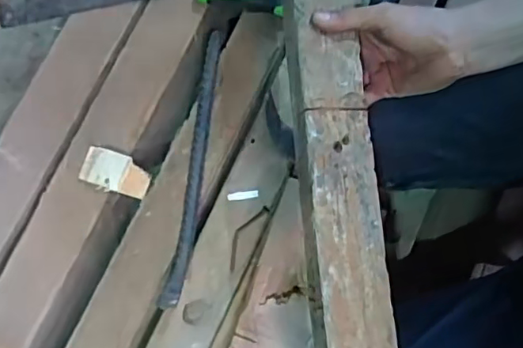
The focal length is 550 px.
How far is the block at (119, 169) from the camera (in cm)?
65.2
